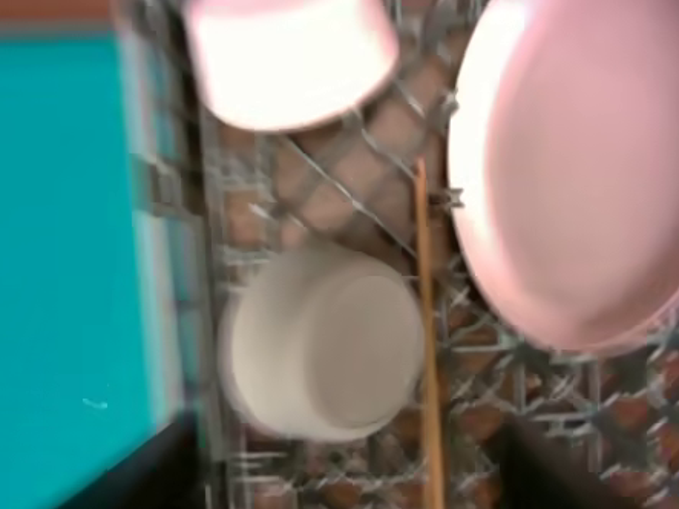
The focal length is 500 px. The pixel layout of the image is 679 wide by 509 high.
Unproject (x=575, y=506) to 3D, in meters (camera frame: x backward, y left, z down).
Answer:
(-0.060, -0.029, 0.031)

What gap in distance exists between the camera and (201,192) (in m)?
0.33

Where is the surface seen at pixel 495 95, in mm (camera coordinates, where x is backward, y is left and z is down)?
(-283, -90, -91)

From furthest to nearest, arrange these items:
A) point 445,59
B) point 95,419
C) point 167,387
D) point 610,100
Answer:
point 95,419
point 445,59
point 167,387
point 610,100

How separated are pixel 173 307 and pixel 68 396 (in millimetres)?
180

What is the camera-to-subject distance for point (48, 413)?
1.276ft

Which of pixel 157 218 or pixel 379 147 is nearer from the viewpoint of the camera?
pixel 157 218

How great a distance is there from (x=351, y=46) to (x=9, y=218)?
0.973 ft

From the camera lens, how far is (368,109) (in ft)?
1.14

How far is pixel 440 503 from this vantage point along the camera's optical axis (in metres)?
0.37

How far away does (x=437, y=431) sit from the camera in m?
0.37

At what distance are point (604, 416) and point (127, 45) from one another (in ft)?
1.28

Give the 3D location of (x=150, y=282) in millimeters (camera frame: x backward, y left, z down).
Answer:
(-276, 104, 16)

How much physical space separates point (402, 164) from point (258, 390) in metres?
0.18

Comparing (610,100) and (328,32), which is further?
(328,32)

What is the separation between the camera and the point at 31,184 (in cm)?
37.7

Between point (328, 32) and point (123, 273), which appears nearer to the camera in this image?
point (328, 32)

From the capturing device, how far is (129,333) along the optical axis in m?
0.38

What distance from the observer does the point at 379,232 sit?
35.7 cm

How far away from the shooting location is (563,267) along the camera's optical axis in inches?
9.94

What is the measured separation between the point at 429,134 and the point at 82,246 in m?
0.27

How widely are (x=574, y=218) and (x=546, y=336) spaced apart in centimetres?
6.1

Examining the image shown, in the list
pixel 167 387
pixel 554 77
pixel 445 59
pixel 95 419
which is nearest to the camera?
pixel 554 77
